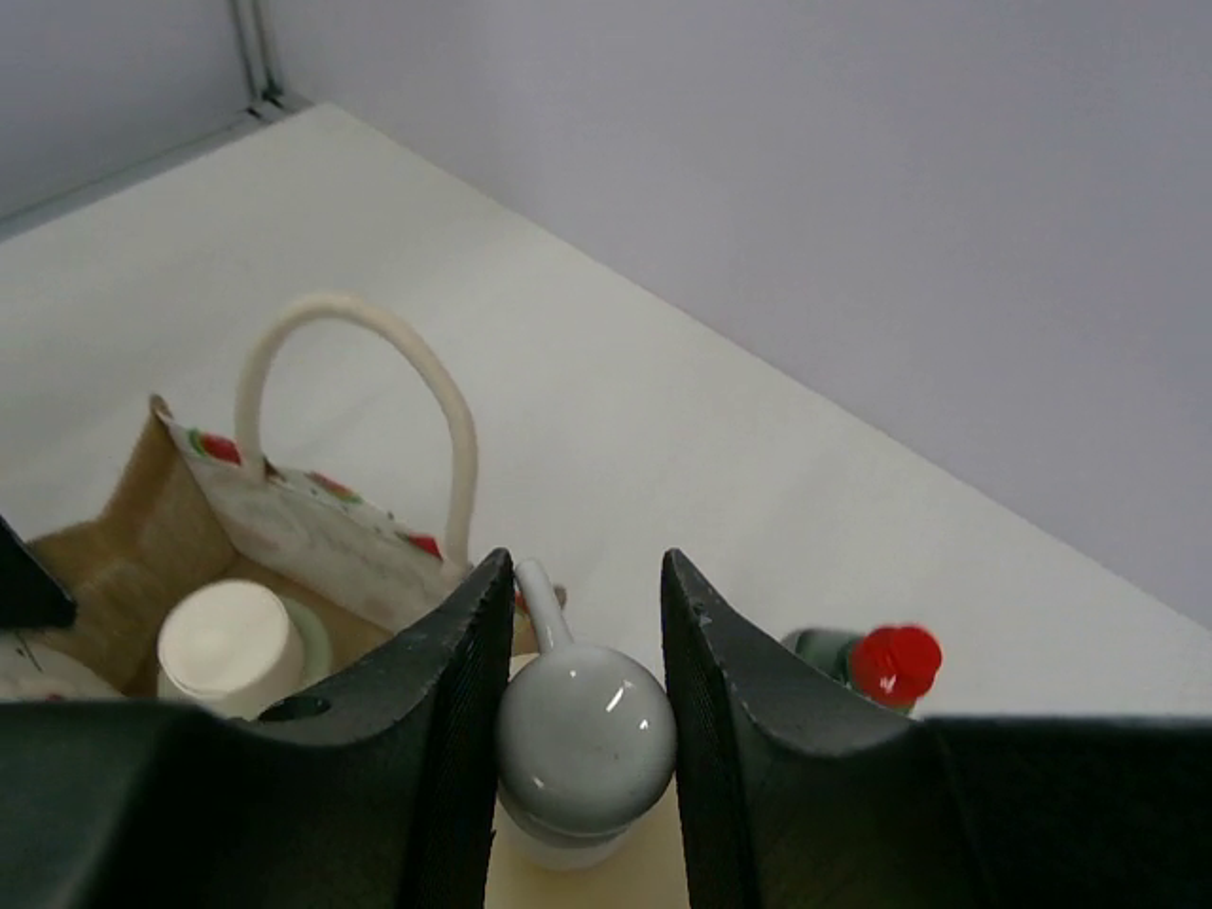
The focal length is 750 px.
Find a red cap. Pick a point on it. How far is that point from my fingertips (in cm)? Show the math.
Where the fingertips would meet: pixel (587, 561), depth ≈ 14.9 cm
Red cap: pixel (894, 661), depth ≈ 28.1 cm
Ahead = object depth − fingertip depth = 28.1 − 14.9 = 13.2 cm
Right of the fingertips ≈ 11.4 cm
Down from the fingertips ≈ 5.6 cm
Straight-line distance = √(ahead² + right² + down²) = √(13.2² + 11.4² + 5.6²) = 18.3 cm
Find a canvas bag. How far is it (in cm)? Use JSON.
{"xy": [199, 512], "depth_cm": 38.9}
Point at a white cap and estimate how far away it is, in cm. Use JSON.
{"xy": [230, 648], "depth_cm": 28.6}
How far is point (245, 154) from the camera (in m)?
0.712
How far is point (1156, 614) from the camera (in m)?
0.571
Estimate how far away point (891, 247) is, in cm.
52.8
